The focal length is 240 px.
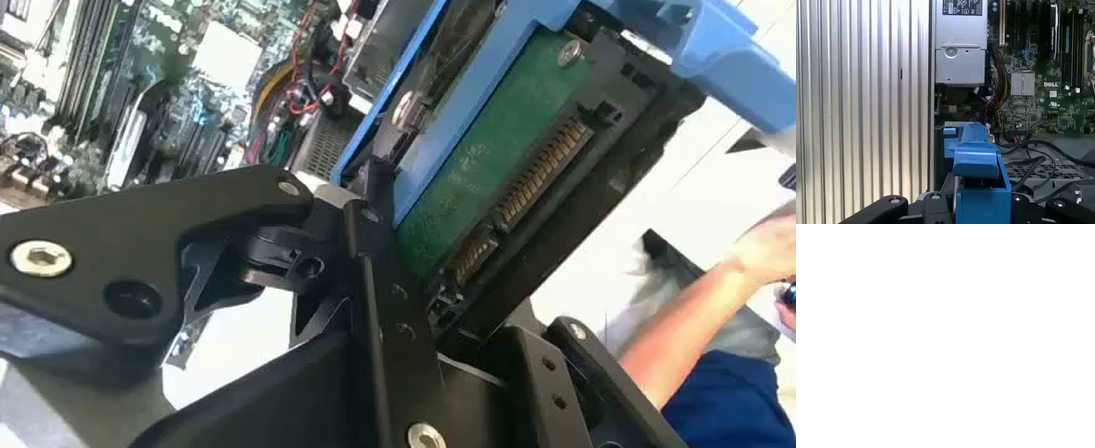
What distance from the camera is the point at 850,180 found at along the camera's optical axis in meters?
0.49

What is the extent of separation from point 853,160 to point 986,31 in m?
0.36

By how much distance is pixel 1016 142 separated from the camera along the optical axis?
1.463 feet

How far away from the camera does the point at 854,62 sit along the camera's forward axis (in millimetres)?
479

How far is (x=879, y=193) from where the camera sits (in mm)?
491

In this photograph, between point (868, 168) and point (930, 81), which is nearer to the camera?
point (930, 81)

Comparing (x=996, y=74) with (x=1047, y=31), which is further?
(x=996, y=74)

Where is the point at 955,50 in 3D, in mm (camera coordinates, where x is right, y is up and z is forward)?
(13, 79, 306)

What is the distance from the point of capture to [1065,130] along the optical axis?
17.66 inches

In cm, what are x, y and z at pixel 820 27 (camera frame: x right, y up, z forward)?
(-25.0, 16.9, 48.0)

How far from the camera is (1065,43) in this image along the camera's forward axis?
16.86 inches

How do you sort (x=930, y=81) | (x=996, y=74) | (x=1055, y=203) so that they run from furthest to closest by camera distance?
1. (x=996, y=74)
2. (x=930, y=81)
3. (x=1055, y=203)

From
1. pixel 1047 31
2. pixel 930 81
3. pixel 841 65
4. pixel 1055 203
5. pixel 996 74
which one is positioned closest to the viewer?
pixel 1055 203

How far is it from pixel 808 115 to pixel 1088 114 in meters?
0.55

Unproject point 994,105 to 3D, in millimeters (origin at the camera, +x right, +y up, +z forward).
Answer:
(81, 11, 394)

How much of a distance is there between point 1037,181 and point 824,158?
0.41 meters

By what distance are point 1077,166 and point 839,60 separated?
504mm

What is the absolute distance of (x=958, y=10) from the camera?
0.990ft

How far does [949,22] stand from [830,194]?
16.30 inches

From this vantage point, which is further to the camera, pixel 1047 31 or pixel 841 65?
pixel 841 65

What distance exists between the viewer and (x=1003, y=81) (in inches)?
15.04

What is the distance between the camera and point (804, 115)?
49.0 cm

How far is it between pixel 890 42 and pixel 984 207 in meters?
0.44
